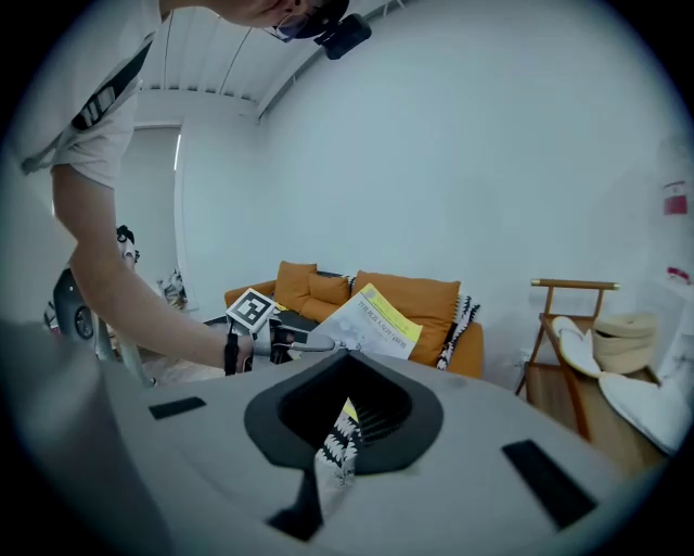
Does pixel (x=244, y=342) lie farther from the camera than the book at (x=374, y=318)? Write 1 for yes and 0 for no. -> 0
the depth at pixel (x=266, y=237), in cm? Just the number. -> 188
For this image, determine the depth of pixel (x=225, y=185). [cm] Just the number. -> 157
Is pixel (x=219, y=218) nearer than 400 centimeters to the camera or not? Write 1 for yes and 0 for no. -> 1
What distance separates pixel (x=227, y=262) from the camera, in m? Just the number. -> 1.73
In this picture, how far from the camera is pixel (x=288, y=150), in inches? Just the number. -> 54
